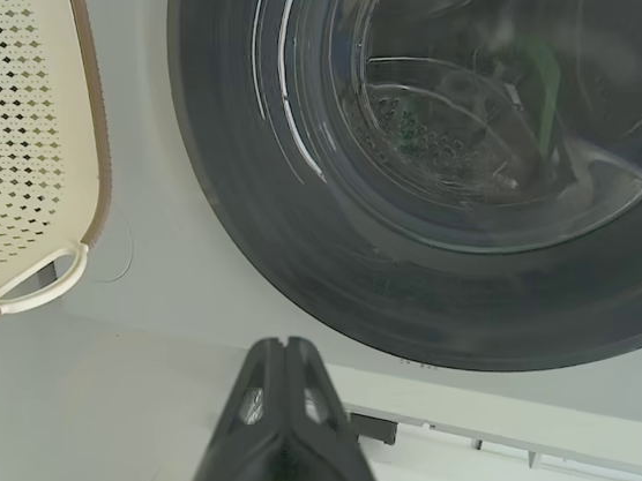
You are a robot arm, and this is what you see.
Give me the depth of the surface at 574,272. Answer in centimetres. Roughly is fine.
Approximately 45 cm
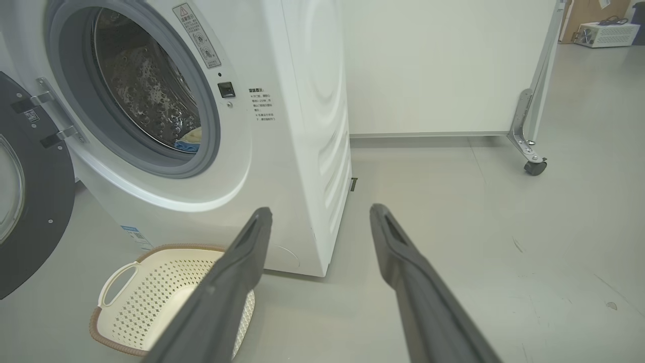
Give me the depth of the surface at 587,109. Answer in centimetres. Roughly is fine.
Approximately 110 cm
